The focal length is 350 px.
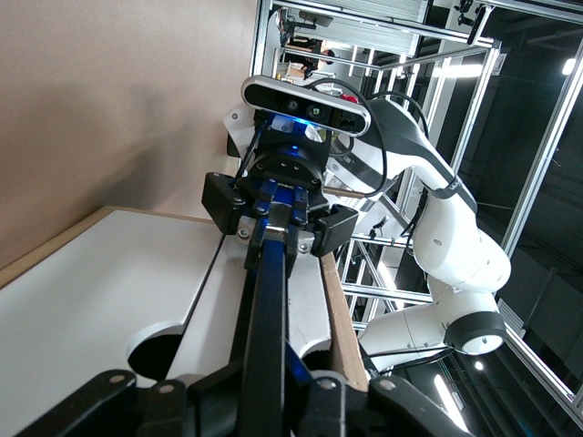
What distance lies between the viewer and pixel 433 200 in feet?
1.735

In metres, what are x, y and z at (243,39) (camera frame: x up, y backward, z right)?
(0.538, -1.032, -0.149)

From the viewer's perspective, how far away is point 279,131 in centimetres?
30.7

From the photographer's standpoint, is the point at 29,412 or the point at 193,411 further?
the point at 29,412

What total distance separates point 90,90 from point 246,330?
0.741 feet

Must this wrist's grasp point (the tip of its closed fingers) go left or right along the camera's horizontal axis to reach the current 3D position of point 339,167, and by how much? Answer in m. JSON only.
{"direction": "right", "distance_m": 0.069}

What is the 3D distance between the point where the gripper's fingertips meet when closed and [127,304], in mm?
96

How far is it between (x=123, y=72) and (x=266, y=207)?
0.205 m

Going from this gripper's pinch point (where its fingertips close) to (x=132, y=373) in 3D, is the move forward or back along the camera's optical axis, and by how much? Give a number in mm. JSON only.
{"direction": "back", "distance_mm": 58}

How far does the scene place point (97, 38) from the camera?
0.271m

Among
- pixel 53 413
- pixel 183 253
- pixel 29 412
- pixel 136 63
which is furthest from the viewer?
pixel 136 63

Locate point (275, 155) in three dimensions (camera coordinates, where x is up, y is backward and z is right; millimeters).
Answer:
(55, -288, -15)

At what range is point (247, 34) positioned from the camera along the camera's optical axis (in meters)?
1.101

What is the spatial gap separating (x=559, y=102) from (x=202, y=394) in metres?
1.590

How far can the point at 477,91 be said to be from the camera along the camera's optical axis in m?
1.866

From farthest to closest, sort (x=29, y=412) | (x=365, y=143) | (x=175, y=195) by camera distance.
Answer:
1. (x=175, y=195)
2. (x=365, y=143)
3. (x=29, y=412)

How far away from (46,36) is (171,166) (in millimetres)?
302

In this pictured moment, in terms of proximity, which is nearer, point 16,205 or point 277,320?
point 277,320

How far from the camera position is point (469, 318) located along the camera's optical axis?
1.798ft

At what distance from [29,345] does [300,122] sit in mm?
234

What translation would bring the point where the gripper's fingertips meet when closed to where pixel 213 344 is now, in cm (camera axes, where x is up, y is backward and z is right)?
(-0.1, -1.9, -3.2)

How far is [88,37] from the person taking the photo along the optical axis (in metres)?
0.259

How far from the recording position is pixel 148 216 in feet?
1.029

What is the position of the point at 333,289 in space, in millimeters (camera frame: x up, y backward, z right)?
(-47, -246, 27)

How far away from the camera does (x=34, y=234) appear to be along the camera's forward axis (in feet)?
0.761

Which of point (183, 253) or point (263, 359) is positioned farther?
point (183, 253)

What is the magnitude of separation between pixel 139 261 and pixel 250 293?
8.8 centimetres
